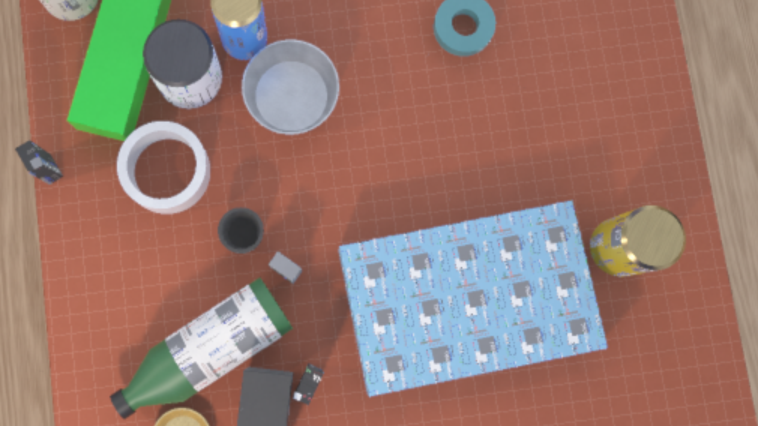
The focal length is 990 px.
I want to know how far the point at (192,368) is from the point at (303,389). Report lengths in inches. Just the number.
4.6

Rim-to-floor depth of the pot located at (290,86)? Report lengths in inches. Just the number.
1.7

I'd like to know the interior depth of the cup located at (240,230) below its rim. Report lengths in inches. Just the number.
1.4

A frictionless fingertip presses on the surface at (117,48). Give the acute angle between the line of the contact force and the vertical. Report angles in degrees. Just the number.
0

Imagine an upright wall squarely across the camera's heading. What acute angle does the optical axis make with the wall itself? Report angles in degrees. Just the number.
8

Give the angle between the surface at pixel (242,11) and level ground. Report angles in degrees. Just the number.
1

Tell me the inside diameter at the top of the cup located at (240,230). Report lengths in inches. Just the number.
1.7

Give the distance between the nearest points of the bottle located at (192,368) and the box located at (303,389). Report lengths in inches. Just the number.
1.6

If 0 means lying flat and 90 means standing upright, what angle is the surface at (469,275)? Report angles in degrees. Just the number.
0

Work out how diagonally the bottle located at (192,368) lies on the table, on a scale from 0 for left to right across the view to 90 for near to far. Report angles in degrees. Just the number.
34

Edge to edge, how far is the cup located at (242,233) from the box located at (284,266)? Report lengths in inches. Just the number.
0.9

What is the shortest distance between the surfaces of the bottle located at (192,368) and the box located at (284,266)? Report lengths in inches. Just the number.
0.6

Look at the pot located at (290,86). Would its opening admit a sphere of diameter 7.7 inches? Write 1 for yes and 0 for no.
0

